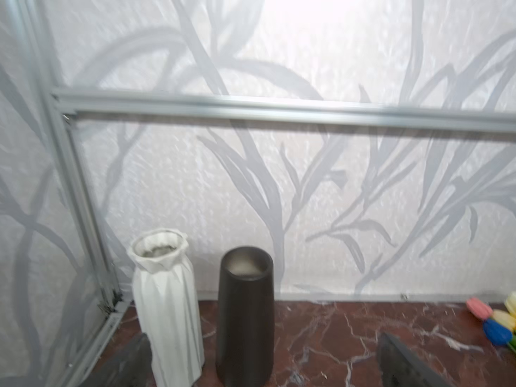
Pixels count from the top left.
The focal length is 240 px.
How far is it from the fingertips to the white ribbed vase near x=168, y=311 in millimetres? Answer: 252
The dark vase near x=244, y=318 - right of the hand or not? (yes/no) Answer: no
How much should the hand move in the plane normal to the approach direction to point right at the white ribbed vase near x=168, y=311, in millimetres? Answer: left: 119, down: 156
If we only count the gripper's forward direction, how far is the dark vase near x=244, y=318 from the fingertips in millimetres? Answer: 165
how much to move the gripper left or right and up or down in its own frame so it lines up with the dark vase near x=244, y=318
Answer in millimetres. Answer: left: 23, down: 178
